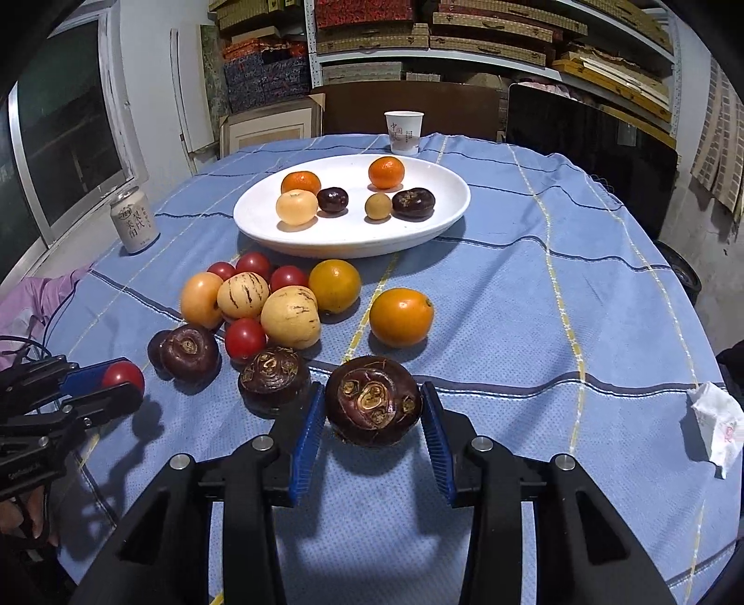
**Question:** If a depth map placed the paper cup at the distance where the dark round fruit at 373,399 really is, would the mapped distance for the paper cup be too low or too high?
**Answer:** Too low

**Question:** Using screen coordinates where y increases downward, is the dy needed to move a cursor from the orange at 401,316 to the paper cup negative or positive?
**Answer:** Negative

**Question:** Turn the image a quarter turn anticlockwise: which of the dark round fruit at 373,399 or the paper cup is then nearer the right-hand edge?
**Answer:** The dark round fruit

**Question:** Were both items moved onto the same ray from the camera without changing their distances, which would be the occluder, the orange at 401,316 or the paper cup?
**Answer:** The orange

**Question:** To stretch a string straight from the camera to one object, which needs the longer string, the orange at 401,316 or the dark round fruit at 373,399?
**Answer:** The orange

